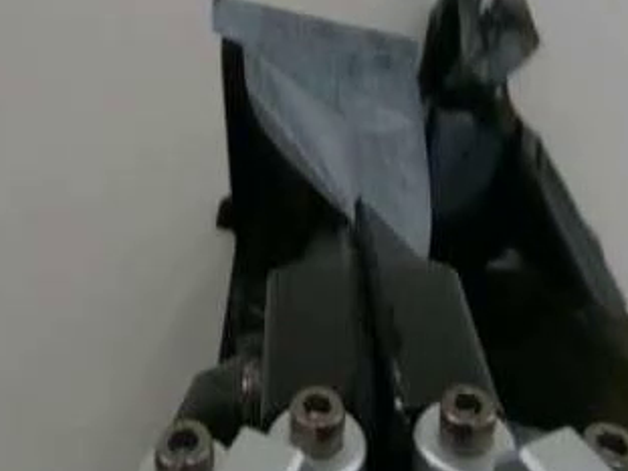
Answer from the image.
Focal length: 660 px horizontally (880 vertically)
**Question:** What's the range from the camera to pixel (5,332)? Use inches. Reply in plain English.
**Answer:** Approximately 16.7 inches.

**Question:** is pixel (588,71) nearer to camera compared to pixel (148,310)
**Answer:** no

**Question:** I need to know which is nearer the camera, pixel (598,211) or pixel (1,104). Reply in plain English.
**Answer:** Pixel (1,104) is the nearer one.

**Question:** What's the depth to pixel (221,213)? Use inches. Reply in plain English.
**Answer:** Roughly 18.1 inches from the viewpoint.

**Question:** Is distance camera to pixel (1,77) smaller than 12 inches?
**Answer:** no

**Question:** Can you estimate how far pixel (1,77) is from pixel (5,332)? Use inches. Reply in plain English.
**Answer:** approx 4.9 inches

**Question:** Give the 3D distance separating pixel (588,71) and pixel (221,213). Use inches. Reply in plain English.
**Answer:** Approximately 12.5 inches.

